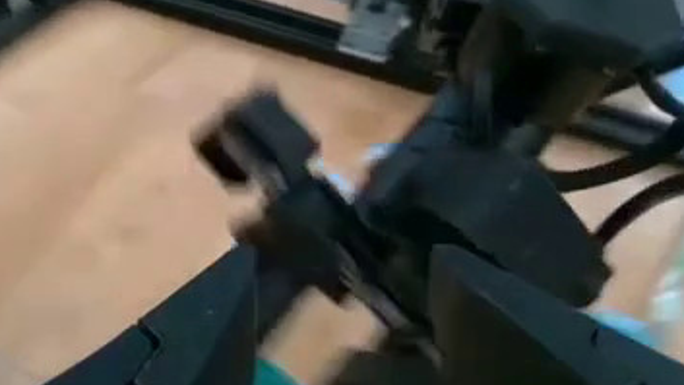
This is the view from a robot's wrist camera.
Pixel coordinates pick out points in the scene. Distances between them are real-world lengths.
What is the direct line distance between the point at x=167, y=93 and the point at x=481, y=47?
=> 36.2 cm.
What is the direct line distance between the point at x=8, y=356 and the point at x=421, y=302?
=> 22.1 cm.
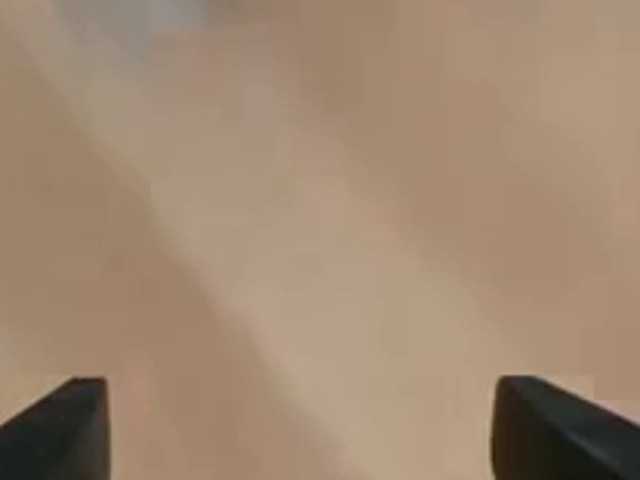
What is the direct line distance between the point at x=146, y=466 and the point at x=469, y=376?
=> 7.7 cm.
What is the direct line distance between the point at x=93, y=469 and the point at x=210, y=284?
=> 15.4 cm.
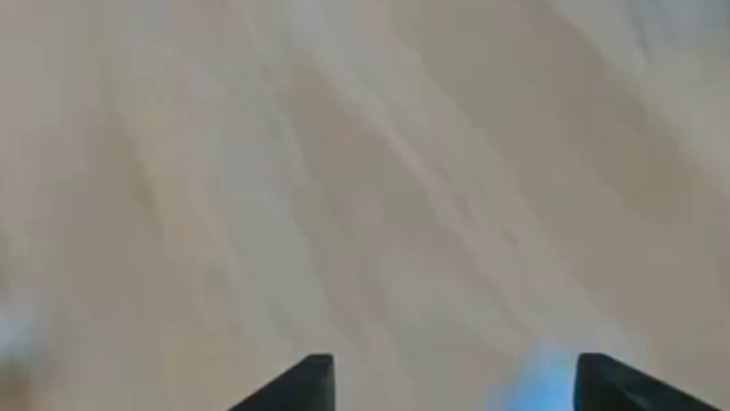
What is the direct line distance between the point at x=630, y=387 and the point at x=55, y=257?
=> 16.9 cm.
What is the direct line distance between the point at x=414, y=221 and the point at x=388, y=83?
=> 5.5 cm.
